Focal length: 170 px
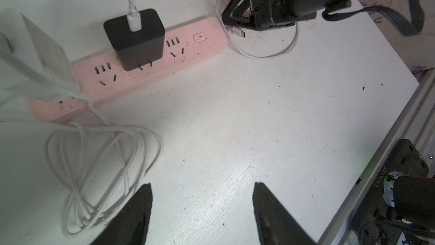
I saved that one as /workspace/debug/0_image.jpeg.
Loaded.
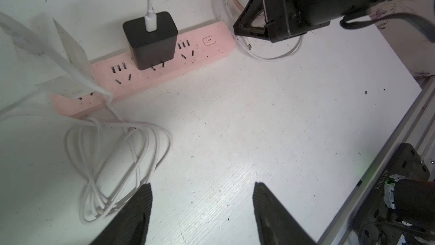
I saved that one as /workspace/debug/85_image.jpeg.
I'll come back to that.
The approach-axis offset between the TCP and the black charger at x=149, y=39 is 4.0 inches.
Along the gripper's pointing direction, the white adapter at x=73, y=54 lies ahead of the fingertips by 3.4 inches.
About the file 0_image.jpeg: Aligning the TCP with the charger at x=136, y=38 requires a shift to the left.
